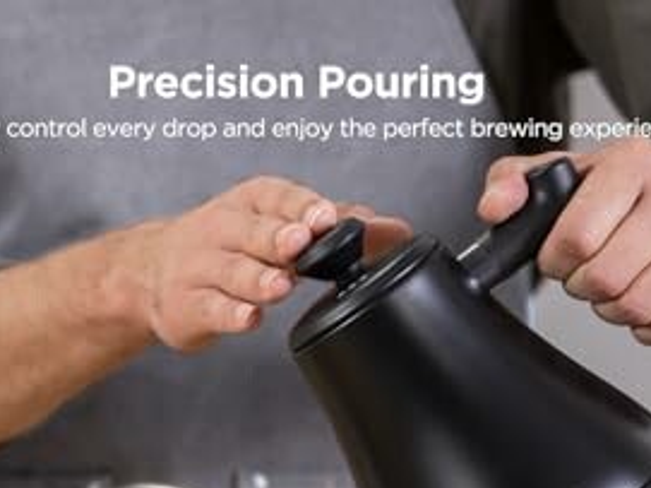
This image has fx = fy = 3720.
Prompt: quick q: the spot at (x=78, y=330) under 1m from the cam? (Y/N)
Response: N

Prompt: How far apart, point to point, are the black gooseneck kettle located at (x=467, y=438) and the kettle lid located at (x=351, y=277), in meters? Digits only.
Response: 0.09

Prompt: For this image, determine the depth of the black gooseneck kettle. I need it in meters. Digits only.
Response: 1.70

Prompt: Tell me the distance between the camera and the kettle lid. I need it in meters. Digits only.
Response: 1.70

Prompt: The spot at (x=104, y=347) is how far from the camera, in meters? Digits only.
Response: 2.00

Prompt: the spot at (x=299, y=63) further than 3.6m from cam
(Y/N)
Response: N

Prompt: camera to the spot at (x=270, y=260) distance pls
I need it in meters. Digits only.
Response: 1.77

